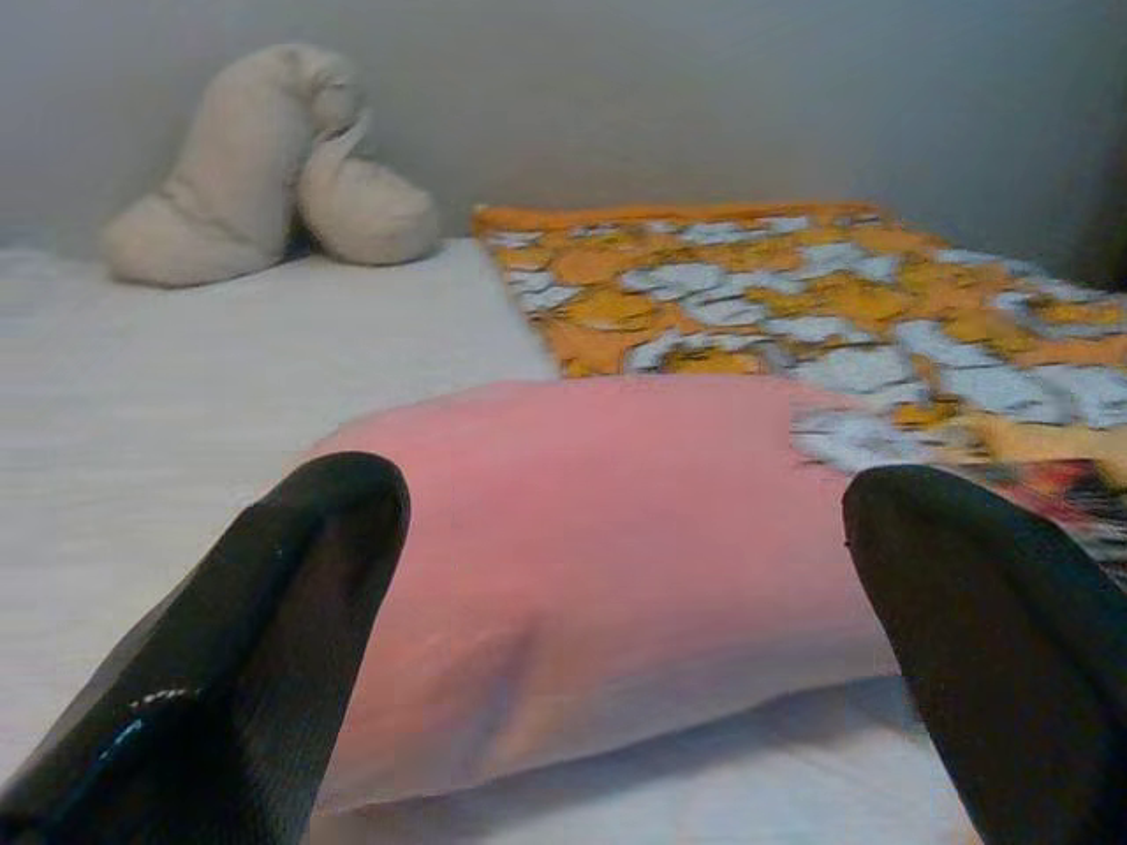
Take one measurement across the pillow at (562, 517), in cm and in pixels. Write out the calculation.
Actual size ≈ 19.1 cm
Edges: (535, 382), (609, 748)
Size in the image = √((609 − 535)² + (748 − 382)²) = 373 px
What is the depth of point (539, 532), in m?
0.302
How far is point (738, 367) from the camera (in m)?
0.752
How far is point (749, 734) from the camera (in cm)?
36.3
